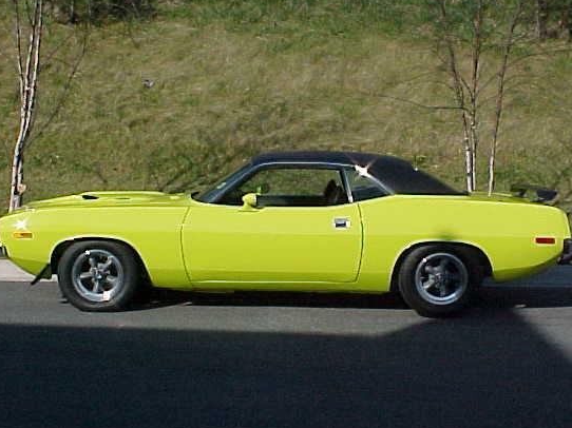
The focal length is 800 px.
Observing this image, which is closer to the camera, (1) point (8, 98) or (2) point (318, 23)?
(1) point (8, 98)

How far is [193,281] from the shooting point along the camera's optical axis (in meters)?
6.45

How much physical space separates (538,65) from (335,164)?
40.2 feet

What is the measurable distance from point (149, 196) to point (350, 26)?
1307cm

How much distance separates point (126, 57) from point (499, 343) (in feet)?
45.6

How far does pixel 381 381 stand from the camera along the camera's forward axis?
4963 millimetres

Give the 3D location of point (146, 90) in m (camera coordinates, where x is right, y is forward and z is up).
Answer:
(-2.93, 16.65, 2.60)

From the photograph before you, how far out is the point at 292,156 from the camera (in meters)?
6.85

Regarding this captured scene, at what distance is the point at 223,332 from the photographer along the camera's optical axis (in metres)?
6.00

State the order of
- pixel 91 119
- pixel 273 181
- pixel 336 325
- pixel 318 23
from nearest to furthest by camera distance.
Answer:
pixel 336 325
pixel 273 181
pixel 91 119
pixel 318 23

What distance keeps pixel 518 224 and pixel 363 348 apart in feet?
5.76

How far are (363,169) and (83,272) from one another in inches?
96.9

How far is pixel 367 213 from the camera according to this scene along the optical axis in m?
6.39

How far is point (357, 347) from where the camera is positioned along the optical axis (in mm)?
5672

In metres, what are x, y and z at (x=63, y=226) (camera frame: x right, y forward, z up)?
(-1.80, 6.45, -0.10)

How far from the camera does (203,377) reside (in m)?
4.96

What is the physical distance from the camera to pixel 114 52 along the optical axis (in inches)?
714

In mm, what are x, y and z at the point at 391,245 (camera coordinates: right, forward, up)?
(832, 6329, -247)

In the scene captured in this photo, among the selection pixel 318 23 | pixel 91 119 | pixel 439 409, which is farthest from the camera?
pixel 318 23

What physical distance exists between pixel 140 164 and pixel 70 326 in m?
8.25

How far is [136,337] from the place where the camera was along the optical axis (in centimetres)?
582

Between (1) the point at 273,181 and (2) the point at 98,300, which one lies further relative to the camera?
(1) the point at 273,181

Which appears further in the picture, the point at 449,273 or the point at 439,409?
the point at 449,273
